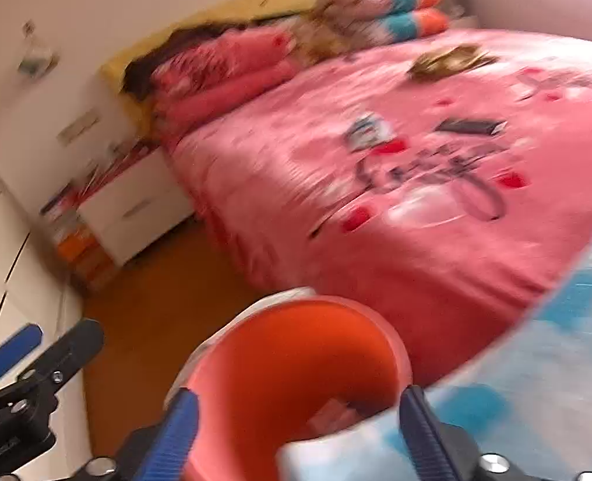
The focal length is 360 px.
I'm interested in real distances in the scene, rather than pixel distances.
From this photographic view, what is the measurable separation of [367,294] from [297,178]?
330 millimetres

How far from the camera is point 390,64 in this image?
4.161 ft

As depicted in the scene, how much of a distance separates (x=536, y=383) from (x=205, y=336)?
113.8cm

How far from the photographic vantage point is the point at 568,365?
0.475 ft

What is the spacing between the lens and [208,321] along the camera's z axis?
1.222 metres

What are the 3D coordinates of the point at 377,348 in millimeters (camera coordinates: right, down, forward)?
(78, 102, 326)

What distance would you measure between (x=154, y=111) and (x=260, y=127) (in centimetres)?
87.6

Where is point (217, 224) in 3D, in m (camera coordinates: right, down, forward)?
(-0.247, -0.053, 1.118)

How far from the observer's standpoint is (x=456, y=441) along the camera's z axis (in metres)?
0.073

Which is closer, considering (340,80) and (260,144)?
(260,144)

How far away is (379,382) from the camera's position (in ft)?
1.203

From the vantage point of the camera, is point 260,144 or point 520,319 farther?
point 260,144

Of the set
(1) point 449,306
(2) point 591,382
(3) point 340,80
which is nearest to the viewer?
(2) point 591,382

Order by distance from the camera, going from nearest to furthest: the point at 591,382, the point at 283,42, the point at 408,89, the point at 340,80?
the point at 591,382
the point at 408,89
the point at 340,80
the point at 283,42

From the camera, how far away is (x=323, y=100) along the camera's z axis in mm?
1154

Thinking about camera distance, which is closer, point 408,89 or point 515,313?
point 515,313

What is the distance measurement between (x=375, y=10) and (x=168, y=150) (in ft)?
4.240

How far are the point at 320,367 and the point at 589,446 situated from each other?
334 mm

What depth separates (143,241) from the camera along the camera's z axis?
1749 millimetres

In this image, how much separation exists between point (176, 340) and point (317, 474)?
1.159 metres

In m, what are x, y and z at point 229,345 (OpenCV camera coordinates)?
(-0.071, 0.109, 0.363)

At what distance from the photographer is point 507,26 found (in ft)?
6.897

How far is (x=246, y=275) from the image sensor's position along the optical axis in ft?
3.367
